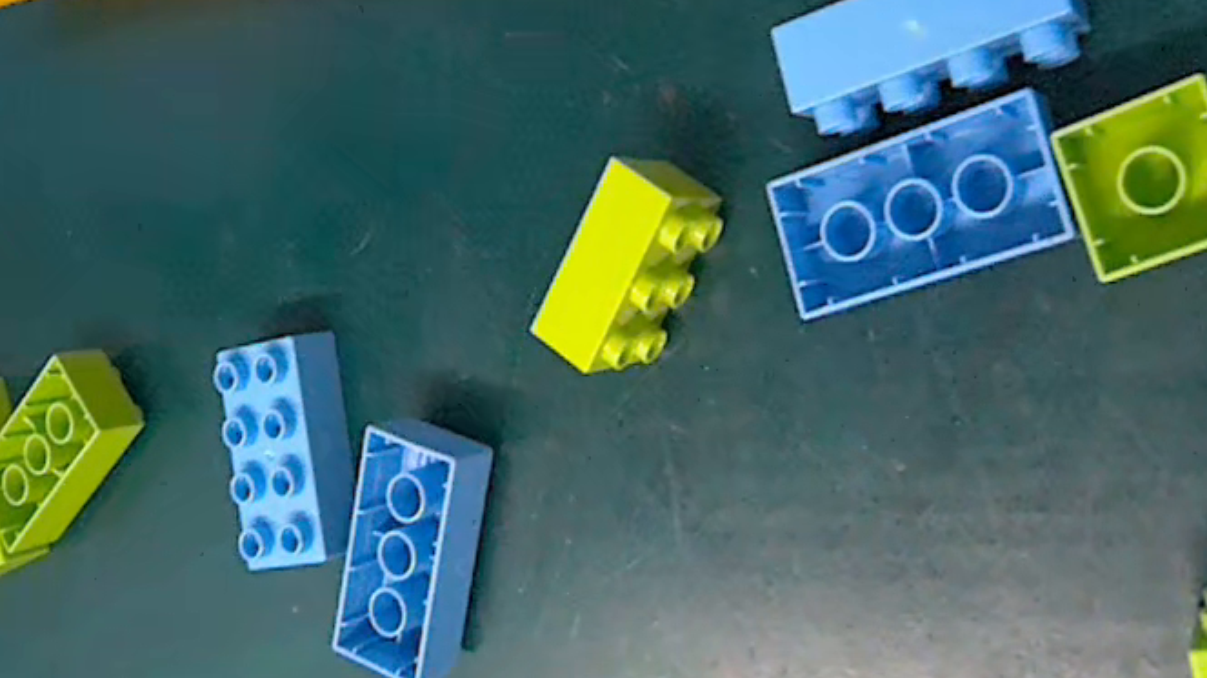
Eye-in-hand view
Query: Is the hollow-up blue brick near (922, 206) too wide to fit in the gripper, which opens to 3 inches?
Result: no
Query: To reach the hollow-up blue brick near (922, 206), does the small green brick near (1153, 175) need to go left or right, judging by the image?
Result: left
